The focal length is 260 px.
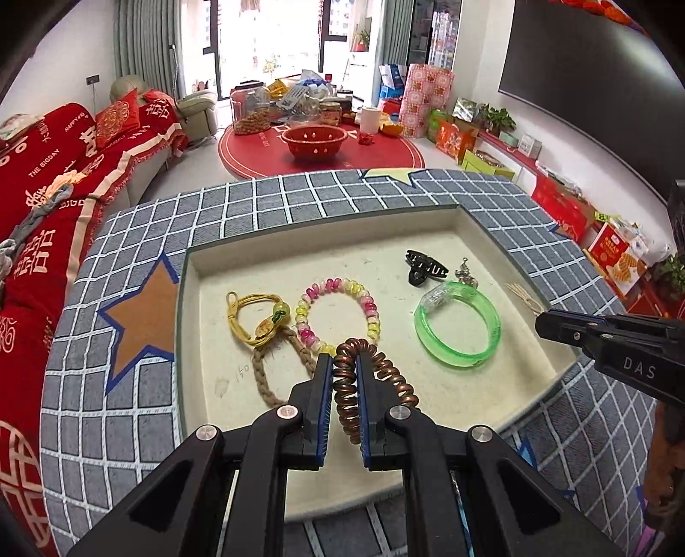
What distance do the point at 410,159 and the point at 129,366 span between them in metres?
0.83

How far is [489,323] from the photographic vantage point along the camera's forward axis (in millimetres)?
202

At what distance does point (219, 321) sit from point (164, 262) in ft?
0.38

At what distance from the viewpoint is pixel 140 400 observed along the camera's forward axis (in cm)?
14.6

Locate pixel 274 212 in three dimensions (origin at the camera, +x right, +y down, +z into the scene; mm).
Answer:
(-84, -96, 295)

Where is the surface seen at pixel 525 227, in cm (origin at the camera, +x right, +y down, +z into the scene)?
(27.4, -10.0, 32.6)

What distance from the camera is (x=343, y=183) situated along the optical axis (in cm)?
35.2

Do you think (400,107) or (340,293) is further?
(400,107)

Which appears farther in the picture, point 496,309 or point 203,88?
point 203,88

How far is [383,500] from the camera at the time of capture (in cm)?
12.4

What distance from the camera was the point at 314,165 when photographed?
25.33 inches

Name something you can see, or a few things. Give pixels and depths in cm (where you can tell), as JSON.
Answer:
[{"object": "shallow grey-rimmed tray", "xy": [182, 326], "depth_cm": 15.8}, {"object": "star-patterned grid cloth", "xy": [141, 433], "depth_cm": 13.0}, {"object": "coppery coiled hair tie", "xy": [349, 386]}]

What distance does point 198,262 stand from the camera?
0.21 m

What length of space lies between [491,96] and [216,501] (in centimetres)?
280.7

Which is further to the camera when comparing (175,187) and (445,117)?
(445,117)

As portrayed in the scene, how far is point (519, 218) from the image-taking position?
1.115 ft

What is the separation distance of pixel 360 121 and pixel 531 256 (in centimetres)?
85.6

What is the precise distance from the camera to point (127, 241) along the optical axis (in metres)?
0.26
